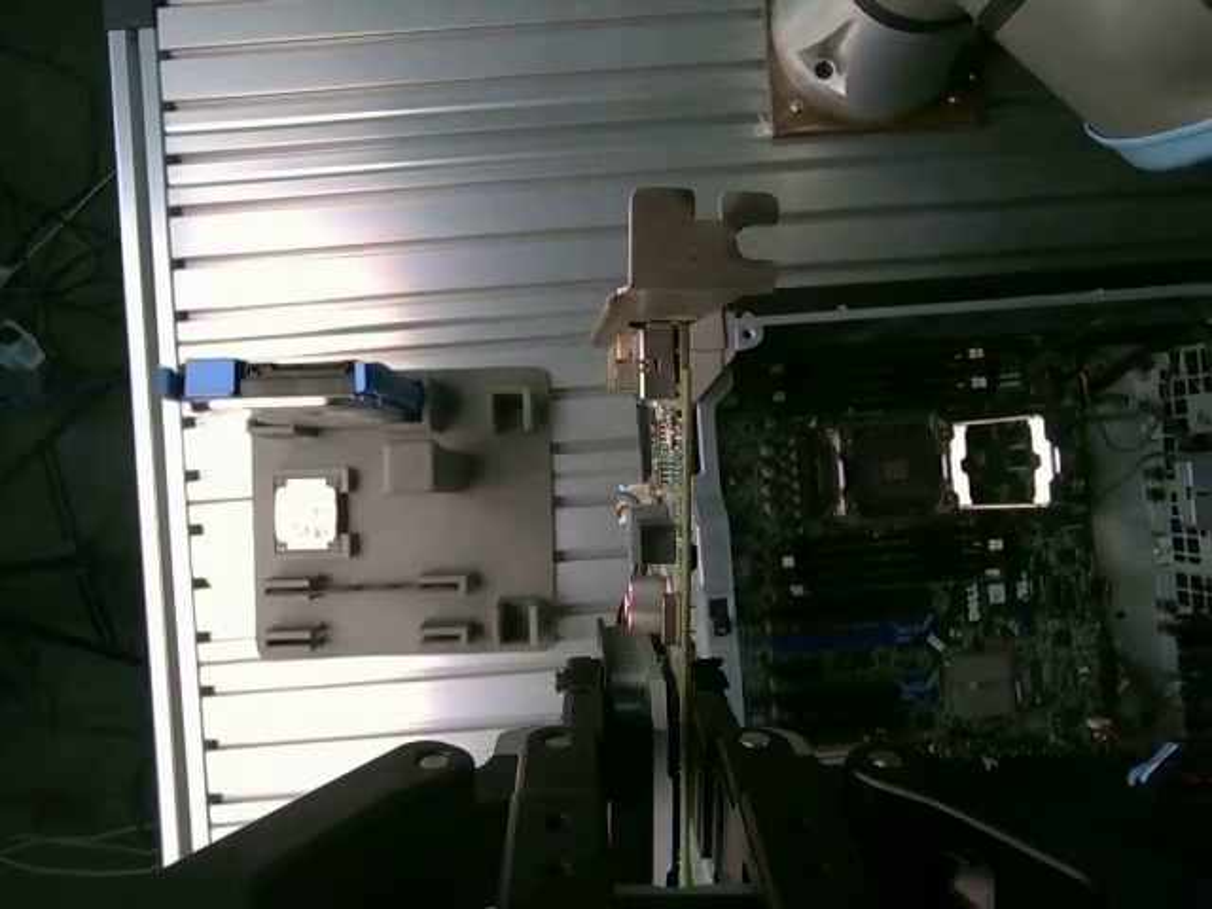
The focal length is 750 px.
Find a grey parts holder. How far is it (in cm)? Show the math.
Location: (406, 534)
Endpoints: (255, 519), (552, 508)
Apparent size = sqrt((552 - 255)**2 + (519 - 508)**2) = 297 px
Physical size ~ 21.6 cm
Depth = focal length * physical size / apparent size = 750 * 21.6 / 297 = 54.5 cm
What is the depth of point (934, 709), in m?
0.532
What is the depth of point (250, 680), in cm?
55.0
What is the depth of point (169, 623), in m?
0.549
